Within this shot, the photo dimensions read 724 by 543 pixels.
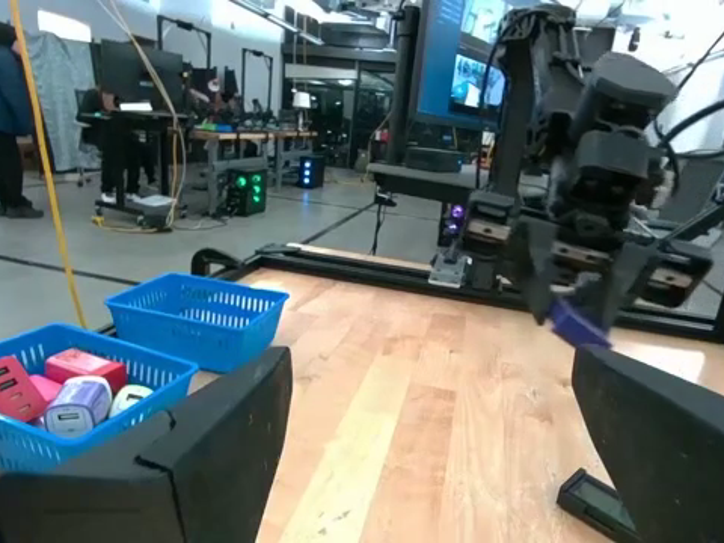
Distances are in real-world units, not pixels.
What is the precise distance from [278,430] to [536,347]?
0.562m

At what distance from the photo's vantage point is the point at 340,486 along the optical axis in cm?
34.5

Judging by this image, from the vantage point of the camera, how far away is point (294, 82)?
4.864 meters

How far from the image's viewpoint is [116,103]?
3634mm

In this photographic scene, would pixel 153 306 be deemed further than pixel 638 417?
Yes

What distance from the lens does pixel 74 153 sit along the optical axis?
4231mm

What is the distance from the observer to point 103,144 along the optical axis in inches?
149.58

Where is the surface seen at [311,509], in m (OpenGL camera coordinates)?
(-0.033, -0.157, -0.321)

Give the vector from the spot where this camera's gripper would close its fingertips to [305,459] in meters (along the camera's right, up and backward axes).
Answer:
(-0.058, -0.122, -0.260)

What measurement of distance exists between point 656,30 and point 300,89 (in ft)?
10.144

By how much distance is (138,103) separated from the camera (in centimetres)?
375.1

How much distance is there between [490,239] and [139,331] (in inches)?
13.35

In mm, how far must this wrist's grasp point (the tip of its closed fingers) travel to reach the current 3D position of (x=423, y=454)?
306

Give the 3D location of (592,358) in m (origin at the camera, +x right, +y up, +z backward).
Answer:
(0.046, -0.017, -0.096)

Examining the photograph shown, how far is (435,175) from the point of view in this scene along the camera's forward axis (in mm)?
1247

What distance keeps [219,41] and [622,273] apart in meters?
4.986

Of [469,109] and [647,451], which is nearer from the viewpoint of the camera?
[647,451]

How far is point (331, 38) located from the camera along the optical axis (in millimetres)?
4759

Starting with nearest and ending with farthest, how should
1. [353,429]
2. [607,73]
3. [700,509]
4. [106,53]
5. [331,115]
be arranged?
1. [700,509]
2. [607,73]
3. [353,429]
4. [106,53]
5. [331,115]

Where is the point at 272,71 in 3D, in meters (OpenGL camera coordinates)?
(-0.864, 1.933, -4.778)

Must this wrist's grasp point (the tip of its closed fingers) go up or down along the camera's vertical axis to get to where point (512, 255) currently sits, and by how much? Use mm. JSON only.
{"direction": "up", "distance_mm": 32}

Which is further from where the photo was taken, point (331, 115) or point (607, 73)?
point (331, 115)

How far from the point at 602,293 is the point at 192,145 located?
4.371 meters

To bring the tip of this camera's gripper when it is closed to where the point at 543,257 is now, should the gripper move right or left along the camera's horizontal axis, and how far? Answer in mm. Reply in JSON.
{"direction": "right", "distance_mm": 114}

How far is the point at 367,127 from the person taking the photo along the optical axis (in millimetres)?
4929

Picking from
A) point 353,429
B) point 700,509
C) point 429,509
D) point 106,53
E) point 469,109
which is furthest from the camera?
point 106,53

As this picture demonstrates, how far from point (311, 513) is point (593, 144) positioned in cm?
31.6
